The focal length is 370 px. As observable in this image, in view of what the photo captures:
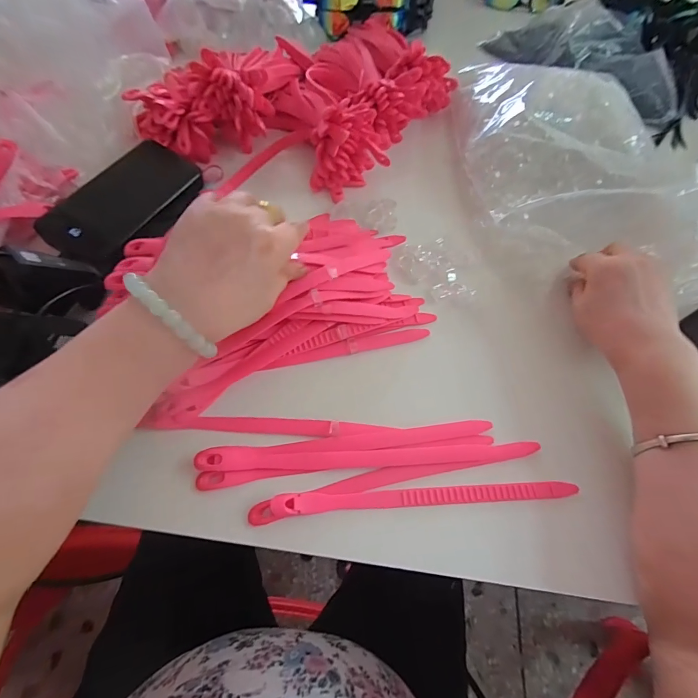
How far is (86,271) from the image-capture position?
1.053ft

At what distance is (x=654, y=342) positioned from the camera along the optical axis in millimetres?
275

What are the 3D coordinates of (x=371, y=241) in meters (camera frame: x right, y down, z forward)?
(0.023, -0.112, 0.384)

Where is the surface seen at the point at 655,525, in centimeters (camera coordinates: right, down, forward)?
(19.6, 11.3, 23.6)

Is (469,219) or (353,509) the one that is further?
(469,219)

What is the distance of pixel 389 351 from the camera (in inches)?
14.10

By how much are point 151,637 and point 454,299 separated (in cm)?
49.3

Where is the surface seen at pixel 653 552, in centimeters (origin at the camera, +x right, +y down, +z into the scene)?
(19.2, 12.8, 23.3)

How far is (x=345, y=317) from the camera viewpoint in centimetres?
32.3

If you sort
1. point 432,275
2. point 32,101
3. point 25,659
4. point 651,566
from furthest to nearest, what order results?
point 25,659 → point 32,101 → point 432,275 → point 651,566

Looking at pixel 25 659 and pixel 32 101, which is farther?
pixel 25 659

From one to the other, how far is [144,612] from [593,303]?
556 mm

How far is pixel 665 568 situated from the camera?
0.23 m

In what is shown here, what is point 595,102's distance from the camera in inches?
18.70

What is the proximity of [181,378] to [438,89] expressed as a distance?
50.9 centimetres

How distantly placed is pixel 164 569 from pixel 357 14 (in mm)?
873

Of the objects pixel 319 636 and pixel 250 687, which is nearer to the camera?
pixel 250 687

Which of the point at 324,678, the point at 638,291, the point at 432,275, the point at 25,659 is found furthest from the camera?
the point at 25,659

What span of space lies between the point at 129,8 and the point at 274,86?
0.17 m

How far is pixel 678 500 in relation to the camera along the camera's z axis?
23.2 cm

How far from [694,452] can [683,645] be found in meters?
0.11

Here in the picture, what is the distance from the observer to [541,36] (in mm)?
609

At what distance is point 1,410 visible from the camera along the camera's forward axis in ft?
0.58
